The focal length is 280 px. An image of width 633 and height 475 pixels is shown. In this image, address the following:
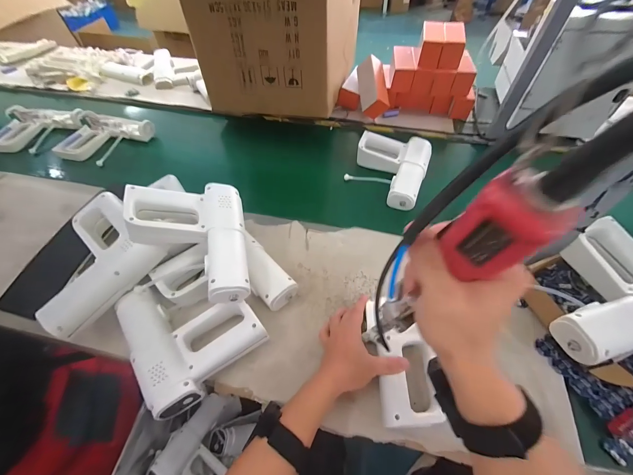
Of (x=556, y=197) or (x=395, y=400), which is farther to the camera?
(x=395, y=400)

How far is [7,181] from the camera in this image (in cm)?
68.4

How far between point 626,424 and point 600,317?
15.7cm

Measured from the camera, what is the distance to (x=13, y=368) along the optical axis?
1.918 feet

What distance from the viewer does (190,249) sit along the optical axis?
1.769ft

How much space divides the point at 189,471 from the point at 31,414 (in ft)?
1.242

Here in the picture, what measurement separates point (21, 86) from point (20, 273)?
3.342ft

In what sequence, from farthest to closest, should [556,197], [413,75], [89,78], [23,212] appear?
[89,78], [413,75], [23,212], [556,197]

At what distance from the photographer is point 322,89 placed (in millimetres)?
741

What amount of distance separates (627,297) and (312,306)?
1.523ft

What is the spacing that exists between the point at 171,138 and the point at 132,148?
119 mm

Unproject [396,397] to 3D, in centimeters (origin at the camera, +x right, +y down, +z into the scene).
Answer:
(11.1, 22.0, 38.4)

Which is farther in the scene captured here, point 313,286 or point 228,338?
point 313,286

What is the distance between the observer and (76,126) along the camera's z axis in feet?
2.897

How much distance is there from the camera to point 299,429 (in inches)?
13.34

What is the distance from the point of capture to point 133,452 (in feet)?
2.311

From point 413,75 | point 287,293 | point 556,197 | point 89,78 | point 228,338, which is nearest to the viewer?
point 556,197

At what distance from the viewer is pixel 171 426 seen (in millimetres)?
846

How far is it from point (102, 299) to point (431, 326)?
497 millimetres

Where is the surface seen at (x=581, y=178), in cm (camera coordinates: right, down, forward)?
(11.0, -2.4, 11.5)

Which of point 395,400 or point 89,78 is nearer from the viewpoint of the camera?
point 395,400

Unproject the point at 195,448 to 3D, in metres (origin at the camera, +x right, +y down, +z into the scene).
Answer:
(-0.310, 0.539, 0.710)

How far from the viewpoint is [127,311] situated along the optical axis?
0.461 metres
